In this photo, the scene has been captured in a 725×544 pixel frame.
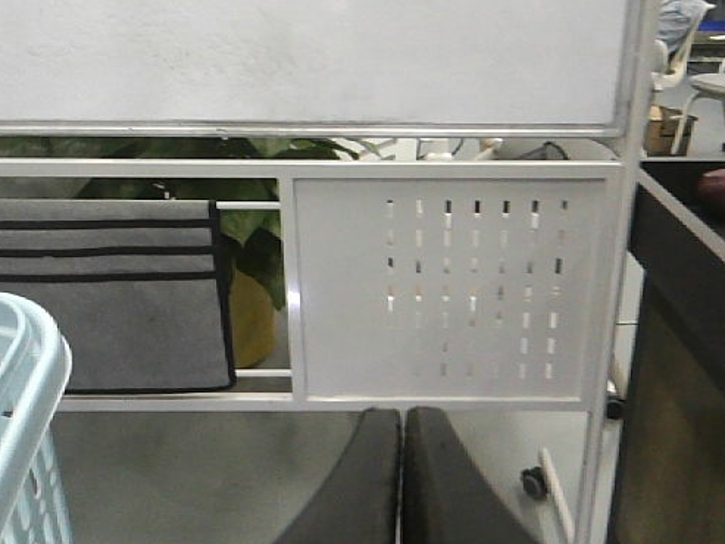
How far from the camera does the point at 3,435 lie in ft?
0.983

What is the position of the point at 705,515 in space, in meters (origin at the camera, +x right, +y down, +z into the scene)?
(0.414, 0.295, 0.863)

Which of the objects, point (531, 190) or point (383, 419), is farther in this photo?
point (531, 190)

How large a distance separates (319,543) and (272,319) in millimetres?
1817

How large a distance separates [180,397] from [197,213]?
1.003ft

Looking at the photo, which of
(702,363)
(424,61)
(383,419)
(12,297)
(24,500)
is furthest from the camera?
(424,61)

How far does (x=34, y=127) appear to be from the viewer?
38.42 inches

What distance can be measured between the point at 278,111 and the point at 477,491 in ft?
2.977

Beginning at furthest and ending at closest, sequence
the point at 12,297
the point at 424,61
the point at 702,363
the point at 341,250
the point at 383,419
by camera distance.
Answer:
the point at 341,250
the point at 424,61
the point at 702,363
the point at 12,297
the point at 383,419

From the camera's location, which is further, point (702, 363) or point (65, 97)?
point (65, 97)

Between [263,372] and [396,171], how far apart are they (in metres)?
0.378

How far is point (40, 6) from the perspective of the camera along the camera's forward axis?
91.3 centimetres

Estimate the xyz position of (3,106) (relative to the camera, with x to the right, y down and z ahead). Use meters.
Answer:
(-0.457, -0.211, 0.966)

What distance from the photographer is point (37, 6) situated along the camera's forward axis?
91.4 cm

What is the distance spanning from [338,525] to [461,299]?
3.217ft

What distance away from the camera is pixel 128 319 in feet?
3.497

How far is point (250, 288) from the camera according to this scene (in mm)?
1759

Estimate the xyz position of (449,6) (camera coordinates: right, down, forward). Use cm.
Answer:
(10.6, -32.7, 89.9)

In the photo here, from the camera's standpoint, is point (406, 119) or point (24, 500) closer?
point (24, 500)

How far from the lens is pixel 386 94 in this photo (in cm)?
94.4

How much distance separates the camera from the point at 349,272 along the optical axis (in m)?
1.044

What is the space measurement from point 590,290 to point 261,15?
579 mm

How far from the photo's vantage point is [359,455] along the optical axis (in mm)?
99
